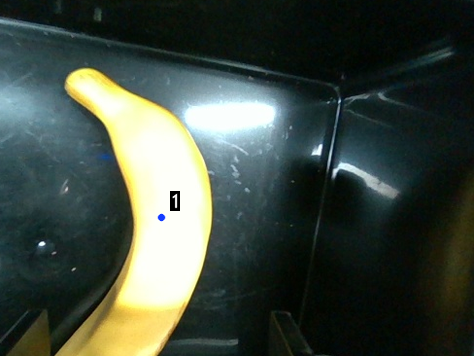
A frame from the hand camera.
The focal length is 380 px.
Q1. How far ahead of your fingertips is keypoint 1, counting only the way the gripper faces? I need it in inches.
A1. About 0.3 inches

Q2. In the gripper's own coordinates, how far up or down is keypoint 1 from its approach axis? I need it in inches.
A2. 2.0 inches up

